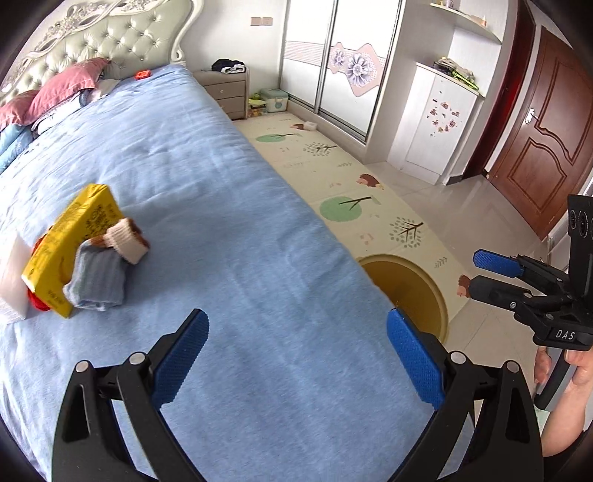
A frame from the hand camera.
At what distance from the camera does the spot at pixel (199,304) appear (centimeters)? Round it. 15
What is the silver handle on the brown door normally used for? It is used to open and close the door.
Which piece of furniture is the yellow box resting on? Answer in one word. Bed
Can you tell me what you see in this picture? A bedroom with a blue-covered bed holding a yellow box and a few small items, a patterned floor mat beside it, a wardrobe and a brown door in the background, and a hand holding a second gripper at the right.
What depth would a depth sensor at the camera report for the spot at pixel (385,152) (centimeters)? Round it. 134
I'm checking: the blue bed at (230,230) further than 30 centimeters from the camera? Reply YES or NO. NO
